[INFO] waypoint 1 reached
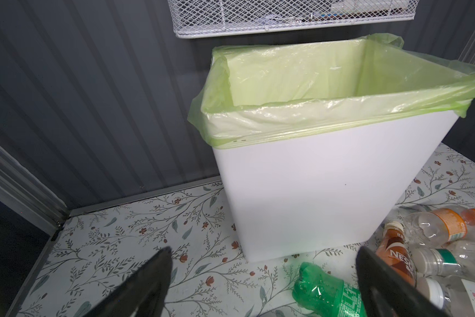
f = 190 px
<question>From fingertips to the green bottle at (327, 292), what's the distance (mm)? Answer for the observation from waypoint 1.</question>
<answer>258</answer>
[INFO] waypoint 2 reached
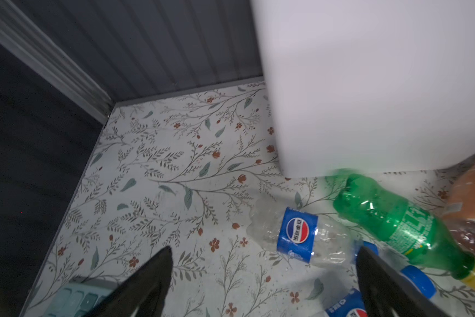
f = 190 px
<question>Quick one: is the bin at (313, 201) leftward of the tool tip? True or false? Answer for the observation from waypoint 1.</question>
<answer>false</answer>
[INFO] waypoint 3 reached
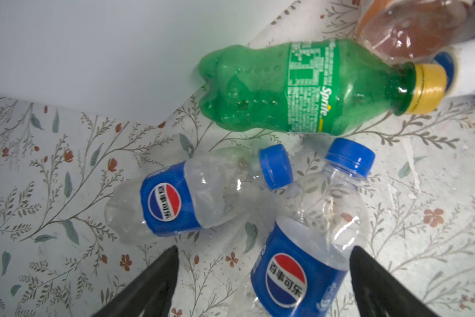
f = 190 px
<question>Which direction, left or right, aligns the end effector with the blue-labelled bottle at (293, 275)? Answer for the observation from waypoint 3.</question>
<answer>right</answer>
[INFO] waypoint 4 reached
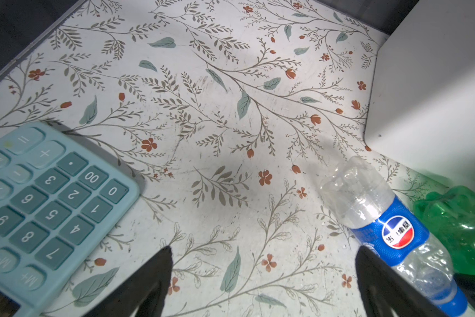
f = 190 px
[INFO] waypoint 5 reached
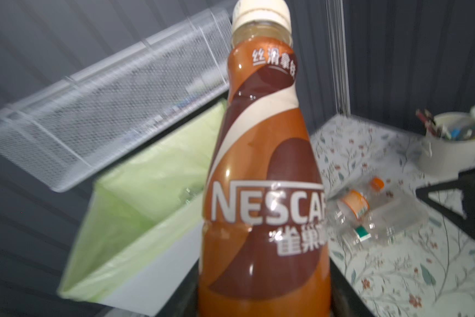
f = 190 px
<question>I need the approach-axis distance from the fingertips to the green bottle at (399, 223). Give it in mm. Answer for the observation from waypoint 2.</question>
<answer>88</answer>
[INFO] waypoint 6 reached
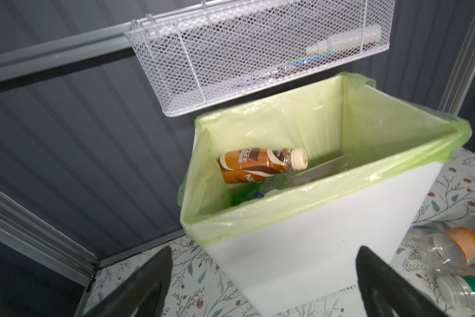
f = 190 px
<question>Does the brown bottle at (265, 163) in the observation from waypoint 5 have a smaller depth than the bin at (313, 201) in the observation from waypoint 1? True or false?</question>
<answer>true</answer>
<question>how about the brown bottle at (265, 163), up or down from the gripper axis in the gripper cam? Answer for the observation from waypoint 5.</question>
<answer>up</answer>
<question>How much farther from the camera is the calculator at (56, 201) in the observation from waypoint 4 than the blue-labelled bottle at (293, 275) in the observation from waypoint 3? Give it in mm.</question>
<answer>40</answer>
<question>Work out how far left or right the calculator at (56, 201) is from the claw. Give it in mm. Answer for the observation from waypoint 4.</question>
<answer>left: 165</answer>
